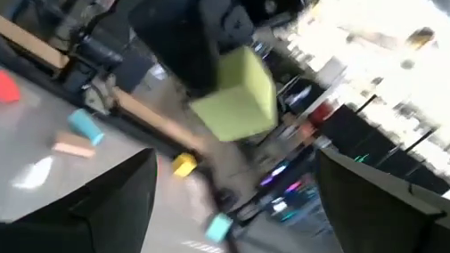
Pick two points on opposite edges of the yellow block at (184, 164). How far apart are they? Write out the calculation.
Actual span ≈ 5.6 cm
Opposite edges: (175, 174), (192, 156)
Apparent span = √((192 - 175)² + (174 - 156)²) = 25 px
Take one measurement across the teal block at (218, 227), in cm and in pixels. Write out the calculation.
Actual span ≈ 5.1 cm
Opposite edges: (211, 240), (226, 215)
Apparent span = √((226 - 211)² + (240 - 215)²) = 29 px
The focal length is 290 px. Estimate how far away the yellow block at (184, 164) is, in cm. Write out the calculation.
Depth = focal length × actual span / apparent span = 290 × 5.6 / 25 = 65.0 cm
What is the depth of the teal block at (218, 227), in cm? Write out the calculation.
Depth = focal length × actual span / apparent span = 290 × 5.1 / 29 = 51.0 cm
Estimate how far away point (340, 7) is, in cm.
368.1
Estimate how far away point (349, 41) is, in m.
3.692
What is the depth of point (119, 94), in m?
0.681
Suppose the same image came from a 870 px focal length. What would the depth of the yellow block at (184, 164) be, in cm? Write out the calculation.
Depth = focal length × actual span / apparent span = 870 × 5.6 / 25 = 194.9 cm
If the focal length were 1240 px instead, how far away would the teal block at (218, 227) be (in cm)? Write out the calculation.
Depth = focal length × actual span / apparent span = 1240 × 5.1 / 29 = 218.1 cm
